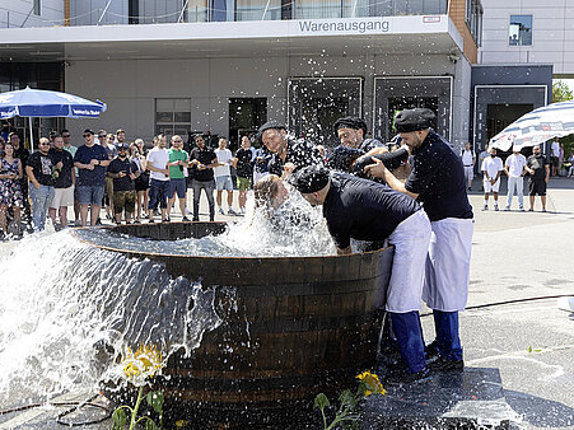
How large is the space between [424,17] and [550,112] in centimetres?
1896

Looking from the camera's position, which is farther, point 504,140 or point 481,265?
point 481,265

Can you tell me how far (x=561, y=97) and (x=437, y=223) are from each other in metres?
70.5

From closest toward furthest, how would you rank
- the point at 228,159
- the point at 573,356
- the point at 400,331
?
1. the point at 400,331
2. the point at 573,356
3. the point at 228,159

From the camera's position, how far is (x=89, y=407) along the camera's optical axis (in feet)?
15.5

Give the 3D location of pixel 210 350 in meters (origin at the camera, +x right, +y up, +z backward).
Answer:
(-0.43, -0.76, -4.04)

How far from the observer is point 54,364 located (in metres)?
5.68

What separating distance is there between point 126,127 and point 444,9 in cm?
1609

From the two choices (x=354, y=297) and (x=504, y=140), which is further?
(x=504, y=140)

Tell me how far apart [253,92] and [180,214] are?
16576 millimetres

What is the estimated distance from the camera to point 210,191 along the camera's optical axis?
16.1m

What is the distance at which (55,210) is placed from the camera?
45.6ft

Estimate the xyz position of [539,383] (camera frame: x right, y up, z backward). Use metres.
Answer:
(1.85, -1.24, -5.30)

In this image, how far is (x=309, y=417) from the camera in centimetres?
429

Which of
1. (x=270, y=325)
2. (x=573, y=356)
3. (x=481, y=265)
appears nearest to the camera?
(x=270, y=325)

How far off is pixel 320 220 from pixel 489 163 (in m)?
15.1

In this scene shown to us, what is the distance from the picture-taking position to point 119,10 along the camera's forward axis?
30.2 meters

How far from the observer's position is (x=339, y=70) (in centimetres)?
3257

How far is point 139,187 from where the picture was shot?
1669 centimetres

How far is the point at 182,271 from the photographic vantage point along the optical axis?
13.1 ft

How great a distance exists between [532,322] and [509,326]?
35 centimetres

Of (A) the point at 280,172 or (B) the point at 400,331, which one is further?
(A) the point at 280,172

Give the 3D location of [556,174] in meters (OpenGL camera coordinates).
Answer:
(15.26, 2.27, -40.79)
